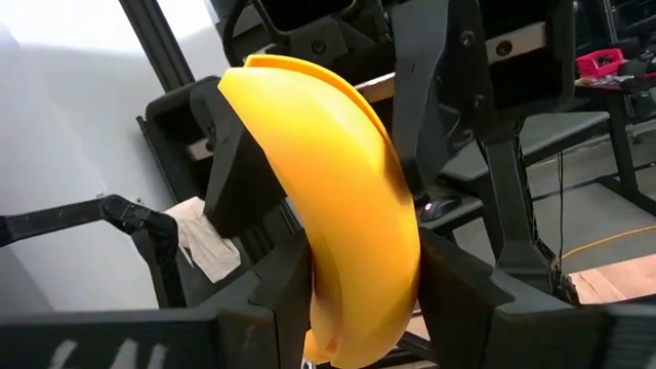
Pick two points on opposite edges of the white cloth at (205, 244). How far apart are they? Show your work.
Actual size ~ 43.0 cm
Edge pixels: (177, 205), (226, 274)
Apparent size = sqrt((226 - 177)**2 + (274 - 205)**2) = 85 px
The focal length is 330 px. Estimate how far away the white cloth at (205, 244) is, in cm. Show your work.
Distance from the camera = focal length * actual size / apparent size = 330 * 43.0 / 85 = 166.9 cm
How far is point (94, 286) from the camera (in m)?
2.852
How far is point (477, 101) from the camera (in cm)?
13.8
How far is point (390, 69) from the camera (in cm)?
15.6
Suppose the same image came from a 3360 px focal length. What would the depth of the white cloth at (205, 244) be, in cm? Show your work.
Distance from the camera = focal length * actual size / apparent size = 3360 * 43.0 / 85 = 1699.8 cm
